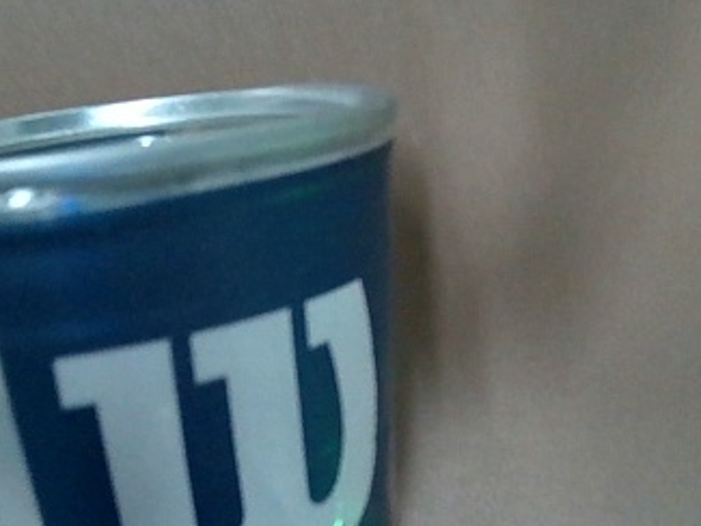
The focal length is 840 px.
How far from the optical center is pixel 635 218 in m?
0.162

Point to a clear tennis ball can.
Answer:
[152, 468]

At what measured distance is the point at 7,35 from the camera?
0.480 feet

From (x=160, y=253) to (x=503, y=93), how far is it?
89mm

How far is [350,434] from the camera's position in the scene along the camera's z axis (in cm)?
10.6

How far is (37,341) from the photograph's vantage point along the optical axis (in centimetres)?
8.0

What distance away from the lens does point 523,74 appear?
15.4cm

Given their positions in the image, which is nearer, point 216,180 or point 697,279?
point 216,180

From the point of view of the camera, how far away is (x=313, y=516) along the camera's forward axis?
97mm

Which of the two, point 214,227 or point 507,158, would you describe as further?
point 507,158

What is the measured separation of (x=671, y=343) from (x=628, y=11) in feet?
0.205

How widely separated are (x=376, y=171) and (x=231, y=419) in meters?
0.065

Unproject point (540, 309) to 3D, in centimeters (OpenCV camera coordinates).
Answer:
(3.6, 0.9, 16.5)

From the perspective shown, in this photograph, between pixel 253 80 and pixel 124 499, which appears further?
pixel 253 80

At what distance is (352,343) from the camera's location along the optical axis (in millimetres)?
109

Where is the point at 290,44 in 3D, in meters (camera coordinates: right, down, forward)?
(-0.011, -0.038, 0.150)

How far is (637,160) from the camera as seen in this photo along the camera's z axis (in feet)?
0.521

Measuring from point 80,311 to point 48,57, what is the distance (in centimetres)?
8.3
